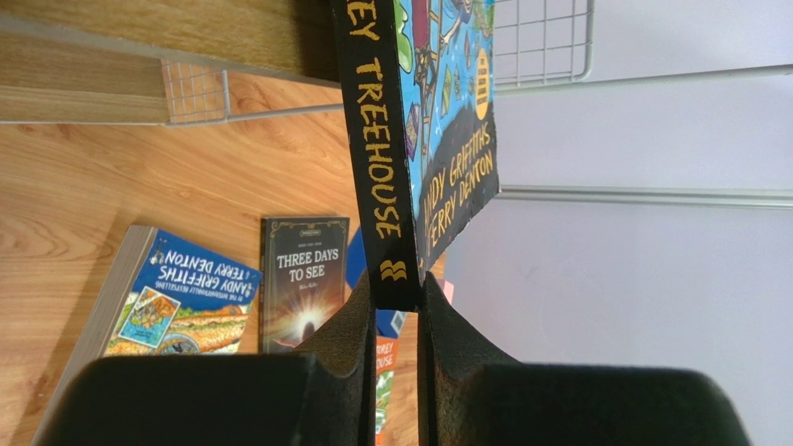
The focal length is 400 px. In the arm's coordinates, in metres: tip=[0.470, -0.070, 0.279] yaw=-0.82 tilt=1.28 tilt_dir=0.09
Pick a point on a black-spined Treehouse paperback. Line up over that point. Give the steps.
Black-spined Treehouse paperback: at (381, 186)
Going straight down, the gripper lands at: (44, 249)
Gap right in the image ≈ -0.037 m, ignoring height (the point only appears right of the landing spot because of the viewpoint)
Gap up in the image ≈ 0.031 m
Image right, in the arm's axes = (cos(yaw), sin(yaw)) = (cos(-0.82), sin(-0.82)) = (0.682, -0.731)
Image up, in the arm's axes = (-sin(yaw), cos(yaw)) = (0.731, 0.682)
Move = gap right × image right + gap up × image up = -0.037 × (0.682, -0.731) + 0.031 × (0.731, 0.682) = (-0.003, 0.048) m
Goal = tip + move = (0.470, -0.070) + (-0.003, 0.048) = (0.467, -0.022) m
Distance to move = √((-0.003)² + 0.048²) = 0.048 m
Already lined up (within 0.02 m)? 0.048 ≥ 0.02, so no
